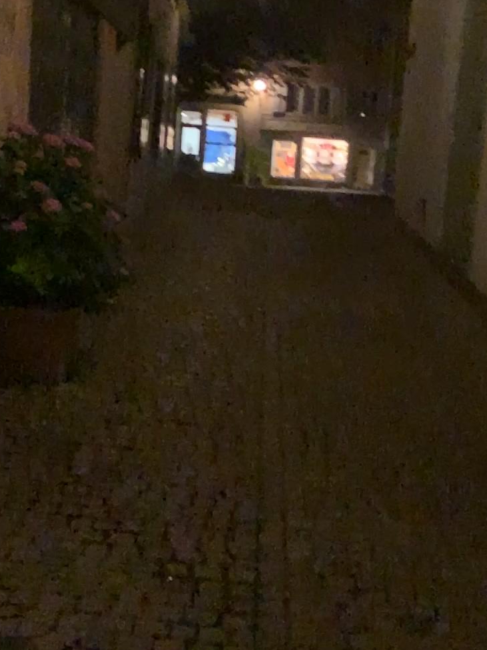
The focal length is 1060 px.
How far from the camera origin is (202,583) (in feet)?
11.7

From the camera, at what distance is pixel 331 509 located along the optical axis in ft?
14.0

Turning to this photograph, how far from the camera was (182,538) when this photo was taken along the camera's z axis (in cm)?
390

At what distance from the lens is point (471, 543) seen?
396 centimetres

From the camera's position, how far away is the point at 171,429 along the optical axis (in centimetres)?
503

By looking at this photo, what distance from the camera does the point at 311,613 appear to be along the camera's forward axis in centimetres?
342
